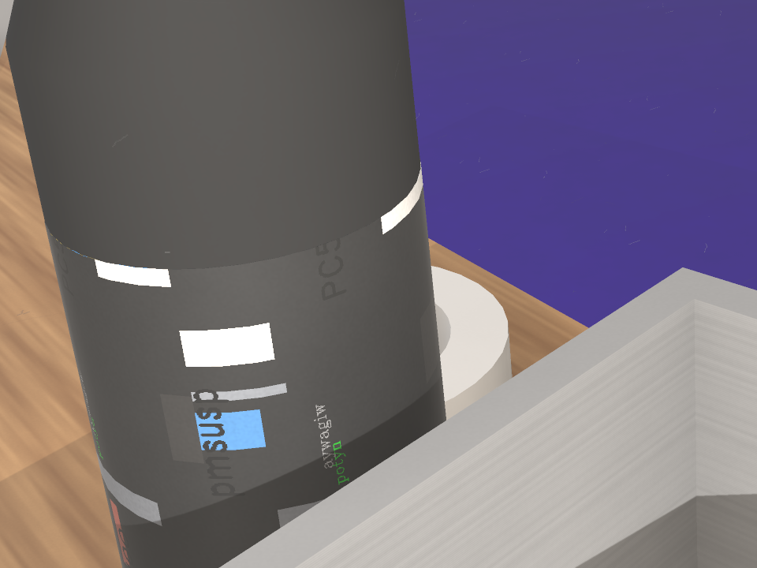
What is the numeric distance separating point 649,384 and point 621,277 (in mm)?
1563

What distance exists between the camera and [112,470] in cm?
31.8

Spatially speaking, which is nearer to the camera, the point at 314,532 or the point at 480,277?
the point at 314,532

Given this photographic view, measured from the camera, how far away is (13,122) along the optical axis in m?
0.793

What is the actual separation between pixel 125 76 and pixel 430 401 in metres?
0.098

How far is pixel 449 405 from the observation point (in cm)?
47.0

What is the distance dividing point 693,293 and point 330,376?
77 mm

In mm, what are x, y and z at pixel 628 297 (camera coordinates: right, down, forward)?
(292, 15, 1808)

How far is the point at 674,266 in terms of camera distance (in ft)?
6.115

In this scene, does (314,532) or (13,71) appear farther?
(13,71)

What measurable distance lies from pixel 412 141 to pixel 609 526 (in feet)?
0.286

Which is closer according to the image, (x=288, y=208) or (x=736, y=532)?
(x=288, y=208)

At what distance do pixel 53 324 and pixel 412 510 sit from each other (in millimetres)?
351

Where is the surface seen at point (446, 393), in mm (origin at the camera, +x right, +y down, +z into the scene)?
(21, 33, 472)

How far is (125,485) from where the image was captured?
0.316 m

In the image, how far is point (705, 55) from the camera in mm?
2486

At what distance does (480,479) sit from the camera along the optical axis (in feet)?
0.909

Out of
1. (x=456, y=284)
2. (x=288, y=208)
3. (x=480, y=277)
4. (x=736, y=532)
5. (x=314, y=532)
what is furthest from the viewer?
(x=480, y=277)

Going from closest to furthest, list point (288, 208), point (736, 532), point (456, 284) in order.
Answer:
point (288, 208)
point (736, 532)
point (456, 284)

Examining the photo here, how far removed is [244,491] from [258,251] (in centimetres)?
5.2

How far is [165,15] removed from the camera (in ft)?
0.859

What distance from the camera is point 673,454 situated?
0.323 metres

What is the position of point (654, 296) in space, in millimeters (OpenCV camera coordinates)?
(56, 2, 315)
